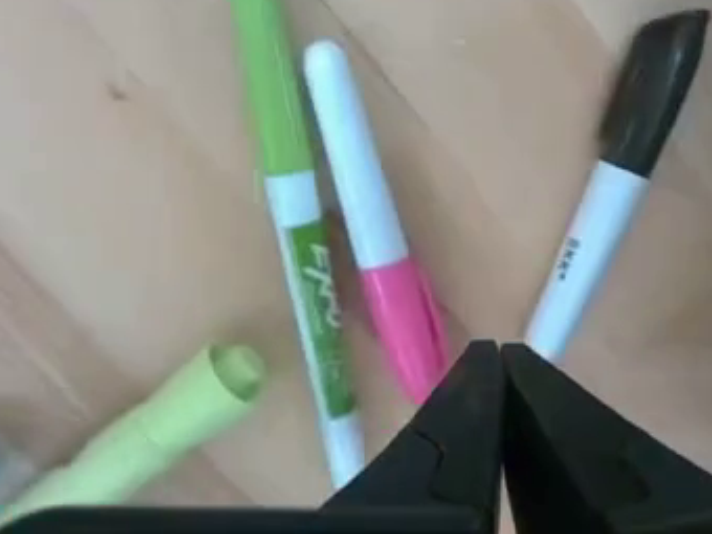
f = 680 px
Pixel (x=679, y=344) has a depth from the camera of 6.6 inches.
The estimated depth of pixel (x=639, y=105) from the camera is 5.7 inches.
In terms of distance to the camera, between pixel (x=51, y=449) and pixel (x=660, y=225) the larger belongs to pixel (x=51, y=449).
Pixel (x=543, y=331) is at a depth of 6.4 inches.
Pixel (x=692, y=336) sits 6.6 inches from the camera.
